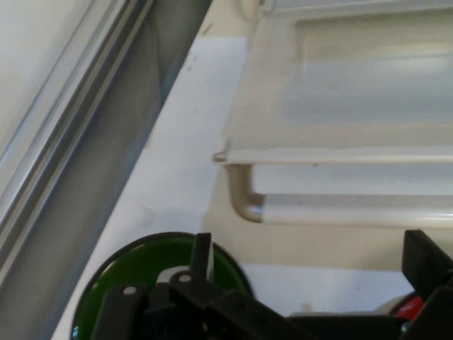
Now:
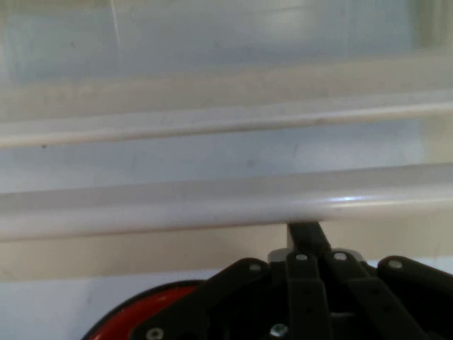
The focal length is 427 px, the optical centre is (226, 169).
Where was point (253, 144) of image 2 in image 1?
out of view
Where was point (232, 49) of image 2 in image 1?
out of view
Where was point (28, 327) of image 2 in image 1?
[315, 298]
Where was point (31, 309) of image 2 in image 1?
[317, 284]
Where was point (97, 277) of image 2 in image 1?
[369, 265]
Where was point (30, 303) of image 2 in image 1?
[315, 279]
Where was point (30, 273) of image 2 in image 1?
[313, 256]
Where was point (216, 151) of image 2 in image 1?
out of view
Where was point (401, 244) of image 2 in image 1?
out of view
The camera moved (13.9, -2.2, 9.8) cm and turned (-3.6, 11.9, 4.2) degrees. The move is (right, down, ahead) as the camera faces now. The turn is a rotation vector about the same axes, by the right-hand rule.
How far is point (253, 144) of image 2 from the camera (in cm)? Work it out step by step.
Same point in image 1: out of view, so can't triangulate
Estimated depth: about 31.6 cm
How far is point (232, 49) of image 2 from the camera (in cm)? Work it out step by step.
Same point in image 1: out of view, so can't triangulate
Estimated depth: about 32.6 cm
